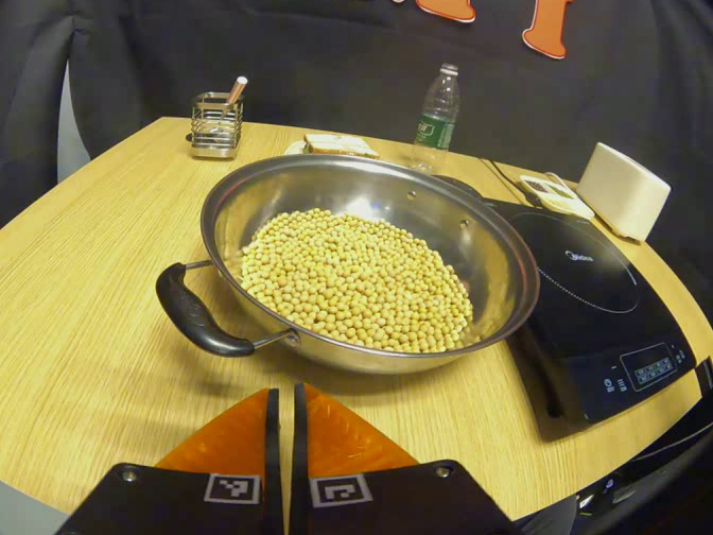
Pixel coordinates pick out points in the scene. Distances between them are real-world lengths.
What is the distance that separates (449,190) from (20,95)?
0.844 m

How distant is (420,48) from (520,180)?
1.345 ft

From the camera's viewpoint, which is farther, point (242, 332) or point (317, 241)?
point (317, 241)

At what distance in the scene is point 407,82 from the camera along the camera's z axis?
69.3 centimetres

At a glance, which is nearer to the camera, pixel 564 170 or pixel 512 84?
pixel 512 84

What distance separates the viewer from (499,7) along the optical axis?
52.3 centimetres

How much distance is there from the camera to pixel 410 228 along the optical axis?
0.362m

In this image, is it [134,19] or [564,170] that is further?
[564,170]

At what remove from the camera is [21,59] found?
0.302m

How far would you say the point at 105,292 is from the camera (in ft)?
0.717

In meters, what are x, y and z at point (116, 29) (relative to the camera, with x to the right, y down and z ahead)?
(-0.561, -0.671, 0.475)

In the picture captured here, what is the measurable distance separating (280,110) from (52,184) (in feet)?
1.976

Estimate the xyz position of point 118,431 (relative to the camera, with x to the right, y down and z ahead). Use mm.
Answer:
(-131, 119, 143)

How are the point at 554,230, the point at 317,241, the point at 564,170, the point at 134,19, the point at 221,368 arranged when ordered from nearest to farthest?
the point at 221,368
the point at 317,241
the point at 554,230
the point at 134,19
the point at 564,170

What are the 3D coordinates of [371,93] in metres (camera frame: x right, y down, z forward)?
(0.056, -0.461, 0.711)

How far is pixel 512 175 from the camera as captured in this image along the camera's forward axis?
698 millimetres

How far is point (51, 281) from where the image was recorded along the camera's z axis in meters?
0.202

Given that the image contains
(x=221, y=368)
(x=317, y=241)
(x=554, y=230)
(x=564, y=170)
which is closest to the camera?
(x=221, y=368)

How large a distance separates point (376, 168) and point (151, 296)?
0.270 m

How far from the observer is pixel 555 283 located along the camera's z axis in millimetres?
301

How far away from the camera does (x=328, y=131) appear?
0.772 meters

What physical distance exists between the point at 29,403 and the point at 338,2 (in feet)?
2.932

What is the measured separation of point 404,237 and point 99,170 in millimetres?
418
